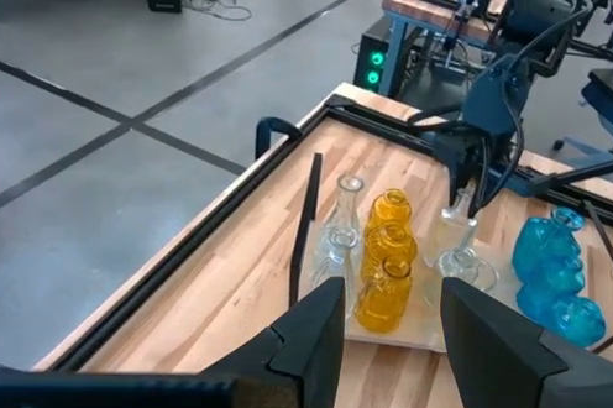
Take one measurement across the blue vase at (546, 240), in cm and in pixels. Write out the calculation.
Real size ≈ 11.3 cm
Edge pixels: (513, 256), (583, 224)
Size in pixels = √((583 − 513)² + (256 − 224)²) = 77 px
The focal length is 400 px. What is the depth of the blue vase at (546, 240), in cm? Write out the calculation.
Distance = focal length × real size / size in pixels = 400 × 11.3 / 77 = 58.7 cm
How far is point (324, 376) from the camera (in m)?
0.07
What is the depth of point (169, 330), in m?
0.54
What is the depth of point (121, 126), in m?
2.12
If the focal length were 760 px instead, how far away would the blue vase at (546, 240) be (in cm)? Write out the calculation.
Distance = focal length × real size / size in pixels = 760 × 11.3 / 77 = 111.5 cm
